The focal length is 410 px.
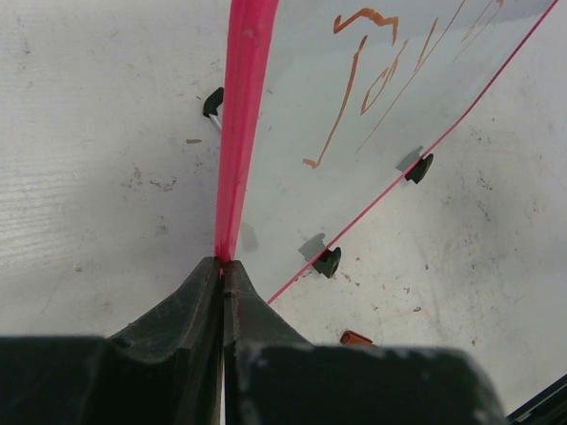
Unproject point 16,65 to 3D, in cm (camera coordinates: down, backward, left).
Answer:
(-9.3, -24.2, 16.8)

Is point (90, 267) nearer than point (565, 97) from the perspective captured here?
Yes

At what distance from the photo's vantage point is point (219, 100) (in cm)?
32.0

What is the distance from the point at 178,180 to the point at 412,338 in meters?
0.278

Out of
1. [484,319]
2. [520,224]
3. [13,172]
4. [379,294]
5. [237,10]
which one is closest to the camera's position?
[237,10]

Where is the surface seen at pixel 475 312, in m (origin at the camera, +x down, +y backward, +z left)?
(0.110, -0.476, -0.211)

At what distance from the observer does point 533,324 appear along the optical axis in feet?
1.761

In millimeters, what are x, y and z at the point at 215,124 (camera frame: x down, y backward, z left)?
(-68, -317, 53)

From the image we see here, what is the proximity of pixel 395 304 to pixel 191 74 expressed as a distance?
0.281 metres

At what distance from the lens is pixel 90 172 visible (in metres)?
0.262

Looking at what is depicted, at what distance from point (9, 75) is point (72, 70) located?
39mm

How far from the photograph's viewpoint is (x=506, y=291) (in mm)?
513

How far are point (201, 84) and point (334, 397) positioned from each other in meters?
0.313

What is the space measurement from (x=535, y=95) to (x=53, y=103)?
23.54 inches

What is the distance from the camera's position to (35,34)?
0.821ft

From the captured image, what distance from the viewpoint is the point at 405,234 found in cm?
42.5

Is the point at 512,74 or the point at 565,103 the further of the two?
the point at 565,103

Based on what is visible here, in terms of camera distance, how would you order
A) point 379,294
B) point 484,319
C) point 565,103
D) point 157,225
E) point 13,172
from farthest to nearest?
point 565,103
point 484,319
point 379,294
point 157,225
point 13,172

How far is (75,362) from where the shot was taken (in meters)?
0.031

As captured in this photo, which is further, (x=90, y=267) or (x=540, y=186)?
(x=540, y=186)

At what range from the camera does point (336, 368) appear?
3.2cm

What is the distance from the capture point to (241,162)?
2.73 inches

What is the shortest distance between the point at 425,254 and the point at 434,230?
0.030 meters
